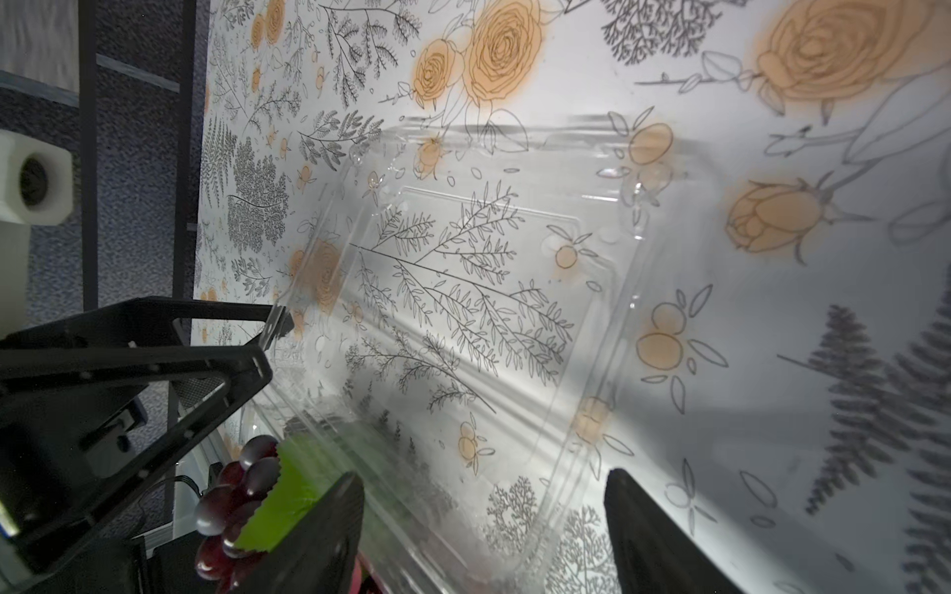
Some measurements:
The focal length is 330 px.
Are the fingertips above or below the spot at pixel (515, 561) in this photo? Above.
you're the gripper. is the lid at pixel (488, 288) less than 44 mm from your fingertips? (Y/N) N.
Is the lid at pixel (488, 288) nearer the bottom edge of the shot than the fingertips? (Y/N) N.
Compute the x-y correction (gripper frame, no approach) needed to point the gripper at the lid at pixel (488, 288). Right by 3 mm and up by 26 mm.
